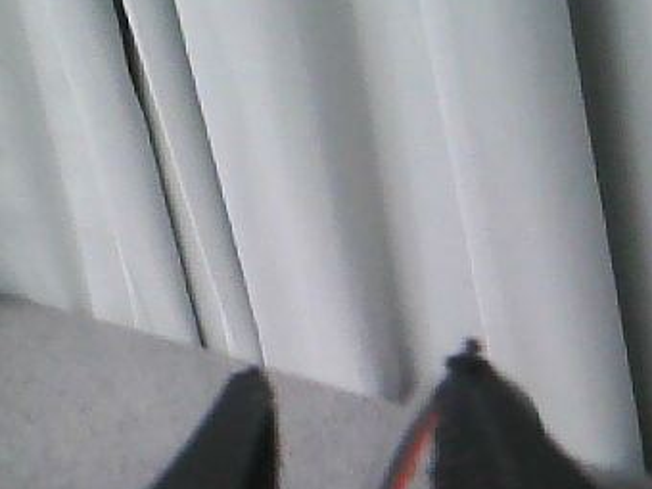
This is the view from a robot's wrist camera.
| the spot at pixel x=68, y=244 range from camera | 787 mm |
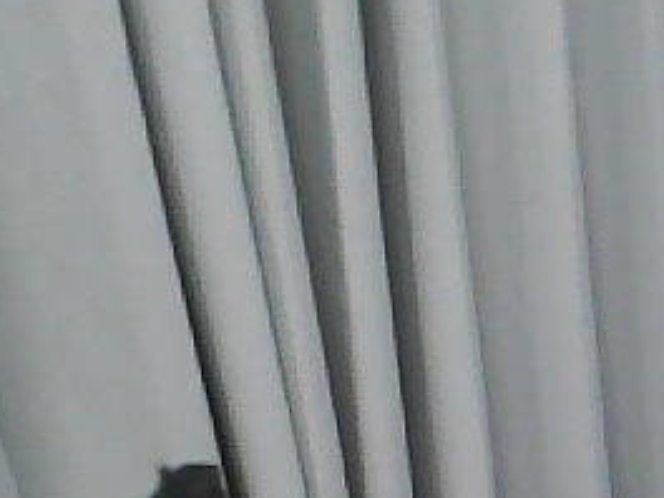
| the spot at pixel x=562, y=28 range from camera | 818 mm |
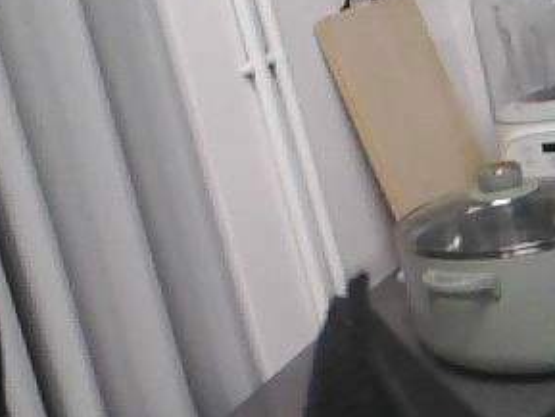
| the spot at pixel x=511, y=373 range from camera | 981 mm |
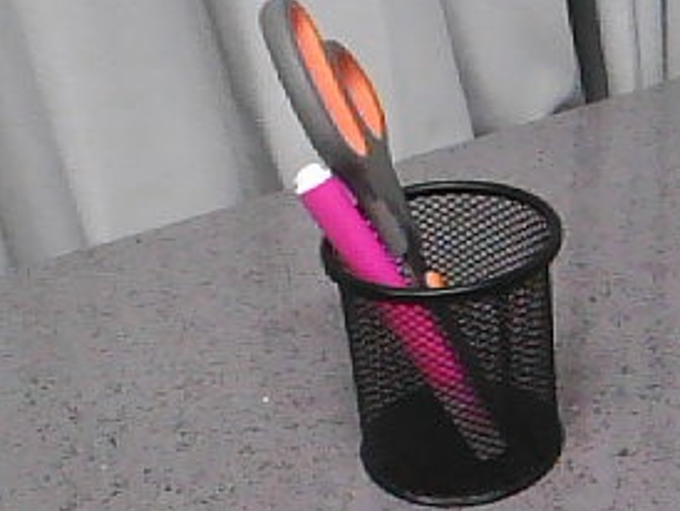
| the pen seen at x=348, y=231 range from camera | 429 mm |
